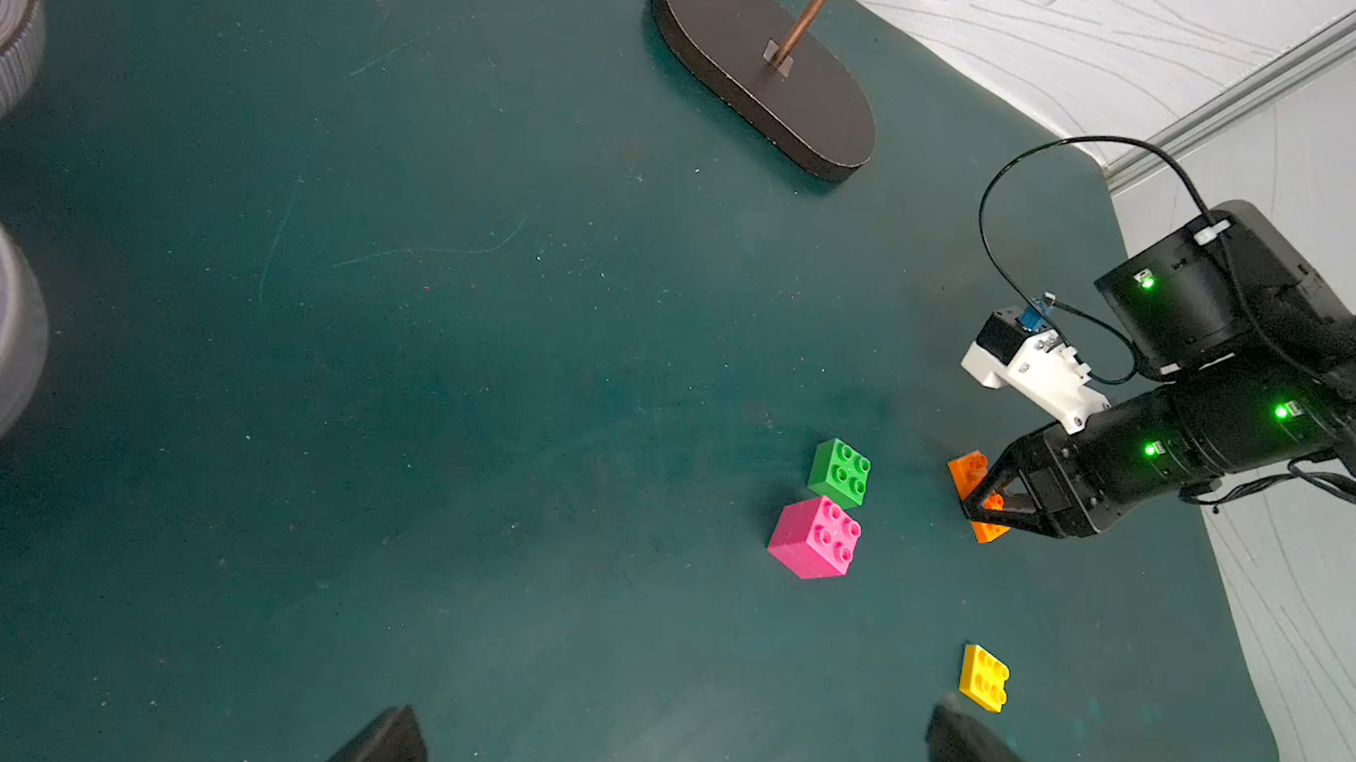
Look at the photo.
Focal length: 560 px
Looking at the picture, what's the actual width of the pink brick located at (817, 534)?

4.4 cm

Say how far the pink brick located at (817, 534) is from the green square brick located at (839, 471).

6.0 cm

